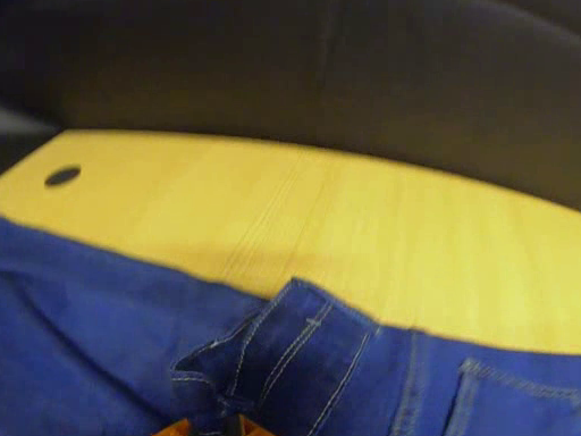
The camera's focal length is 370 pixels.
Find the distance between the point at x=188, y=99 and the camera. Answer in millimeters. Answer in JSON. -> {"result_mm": 404}
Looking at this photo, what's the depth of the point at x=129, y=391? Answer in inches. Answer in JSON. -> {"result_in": 6.3}
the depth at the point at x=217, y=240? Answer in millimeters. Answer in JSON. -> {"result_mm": 300}
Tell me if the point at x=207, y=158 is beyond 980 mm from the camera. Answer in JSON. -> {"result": false}
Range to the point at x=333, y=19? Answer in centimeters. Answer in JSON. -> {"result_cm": 29.0}
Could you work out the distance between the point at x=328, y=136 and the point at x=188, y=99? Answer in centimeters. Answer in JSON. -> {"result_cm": 17.0}
